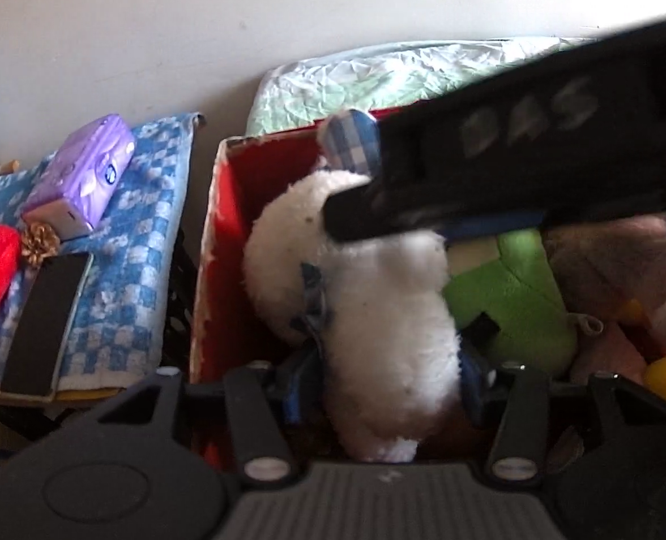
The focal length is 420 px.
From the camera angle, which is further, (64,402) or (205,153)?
(205,153)

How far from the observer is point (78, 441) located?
0.06 m

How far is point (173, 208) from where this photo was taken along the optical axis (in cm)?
43.9

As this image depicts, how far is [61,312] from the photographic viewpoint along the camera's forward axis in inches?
13.76

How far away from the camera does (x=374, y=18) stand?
1.793 ft

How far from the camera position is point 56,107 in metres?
0.60

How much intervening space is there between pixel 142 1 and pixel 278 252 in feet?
1.91

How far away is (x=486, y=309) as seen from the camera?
0.16m

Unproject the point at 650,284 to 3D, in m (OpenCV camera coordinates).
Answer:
(0.122, 0.008, 0.130)

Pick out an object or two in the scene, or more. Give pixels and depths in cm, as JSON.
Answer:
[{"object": "blue checked towel", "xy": [137, 219], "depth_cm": 42.5}, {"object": "white plush toy", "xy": [392, 320], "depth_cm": 12.8}, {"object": "pine cone", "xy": [41, 241], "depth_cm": 40.2}, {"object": "black flat case", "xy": [44, 320], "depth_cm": 34.4}, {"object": "red cardboard box", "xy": [222, 185], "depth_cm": 19.7}, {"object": "purple pack", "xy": [86, 168], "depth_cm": 41.4}]

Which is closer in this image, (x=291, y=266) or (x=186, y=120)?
(x=291, y=266)

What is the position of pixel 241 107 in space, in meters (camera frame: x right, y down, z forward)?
(-0.157, -0.263, 0.648)

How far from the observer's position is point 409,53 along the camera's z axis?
1.802 feet

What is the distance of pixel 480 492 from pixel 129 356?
0.33 metres

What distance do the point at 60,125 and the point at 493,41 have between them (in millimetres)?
762

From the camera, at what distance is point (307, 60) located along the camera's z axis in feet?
1.89

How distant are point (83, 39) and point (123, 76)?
3.98 inches
